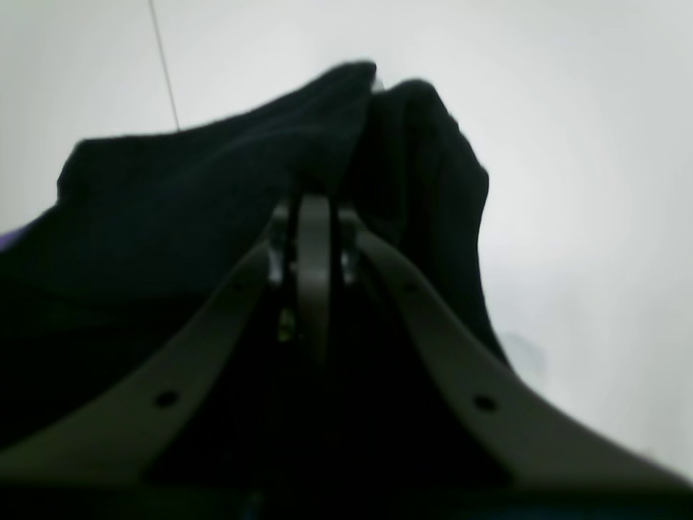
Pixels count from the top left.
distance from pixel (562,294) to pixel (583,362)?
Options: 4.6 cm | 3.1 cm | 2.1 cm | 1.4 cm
3.1 cm
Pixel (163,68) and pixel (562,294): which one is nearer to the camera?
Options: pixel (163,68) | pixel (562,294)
pixel (562,294)
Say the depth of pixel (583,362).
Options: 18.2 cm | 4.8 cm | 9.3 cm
18.2 cm
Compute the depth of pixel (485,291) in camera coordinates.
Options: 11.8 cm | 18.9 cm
18.9 cm
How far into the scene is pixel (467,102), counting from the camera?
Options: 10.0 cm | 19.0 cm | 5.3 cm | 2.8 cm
19.0 cm
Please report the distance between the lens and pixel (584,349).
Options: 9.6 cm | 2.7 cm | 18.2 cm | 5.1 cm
18.2 cm
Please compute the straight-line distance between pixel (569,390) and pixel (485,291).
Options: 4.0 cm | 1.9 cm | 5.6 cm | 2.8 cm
5.6 cm
